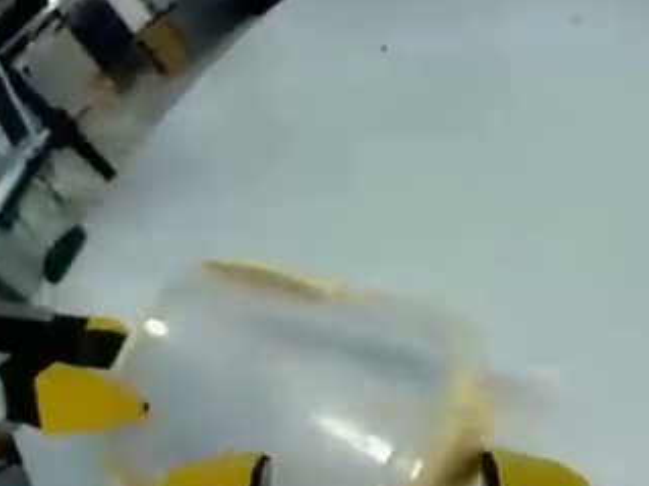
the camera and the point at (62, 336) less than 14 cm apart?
No
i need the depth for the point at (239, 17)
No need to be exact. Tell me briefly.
452 cm or so.
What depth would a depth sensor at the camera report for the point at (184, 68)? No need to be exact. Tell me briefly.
Close to 445 cm.
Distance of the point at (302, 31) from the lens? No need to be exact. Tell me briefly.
Its depth is about 66 cm.
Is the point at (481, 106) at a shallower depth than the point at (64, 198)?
Yes
